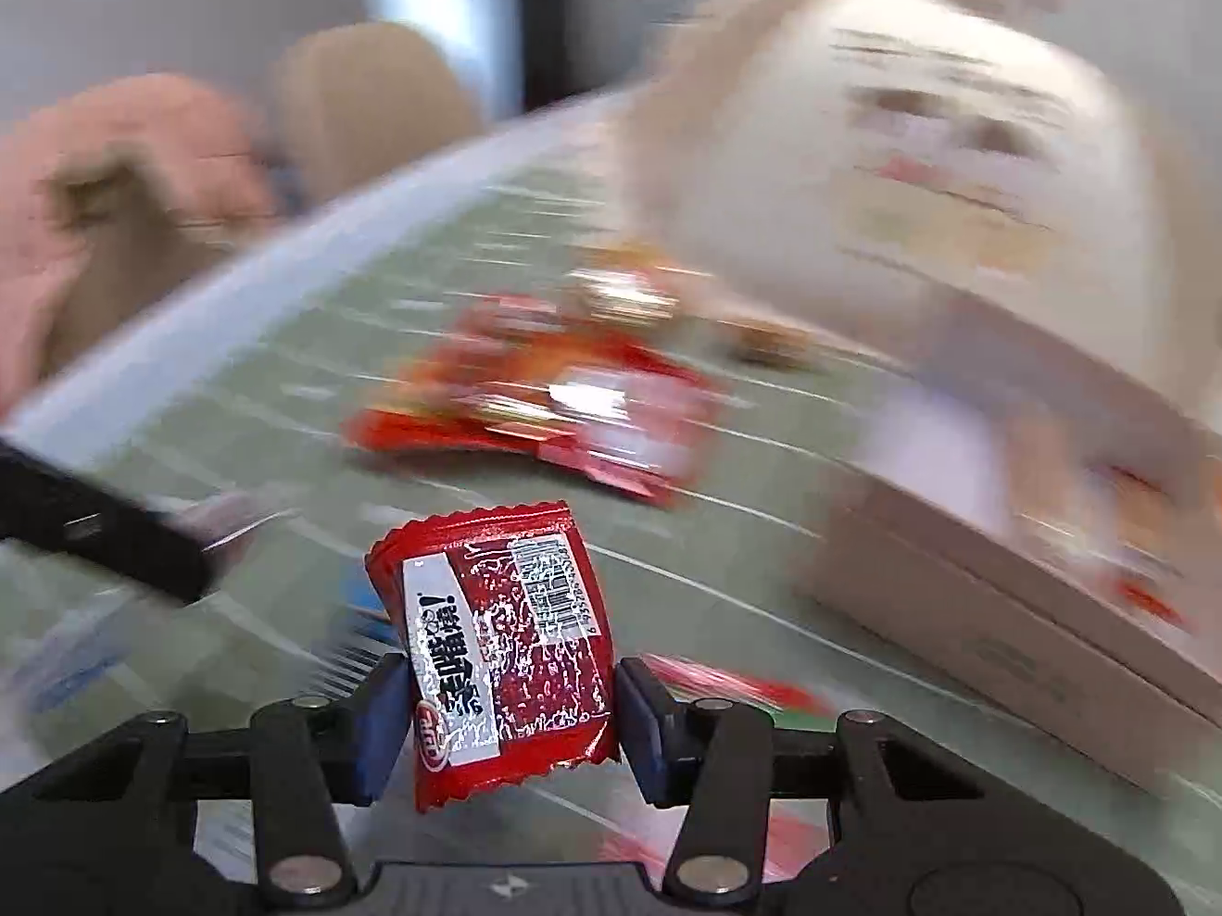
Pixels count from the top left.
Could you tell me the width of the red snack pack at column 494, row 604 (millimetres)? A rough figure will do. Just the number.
36
